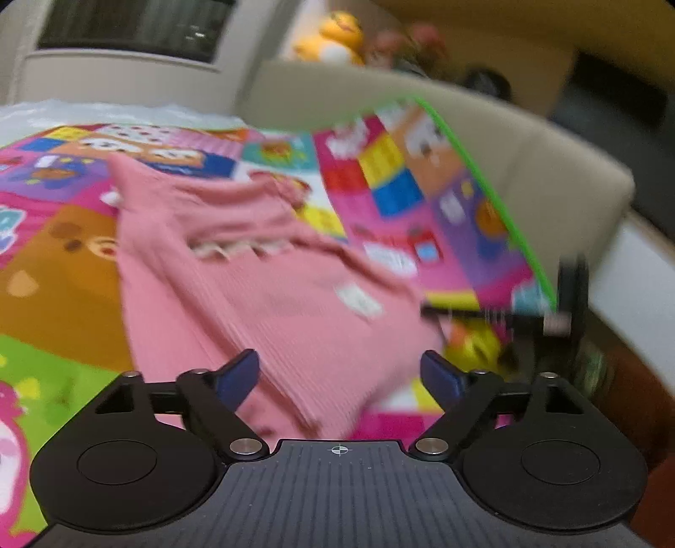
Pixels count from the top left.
- Say the depth of the garment at column 270, row 274. I need it in cm. Number only.
= 29.1
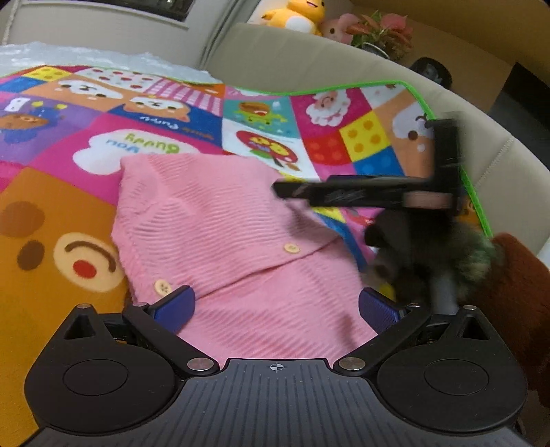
- Say the depth of the play mat at column 268, row 112. I need it in cm. Number only.
= 64.0
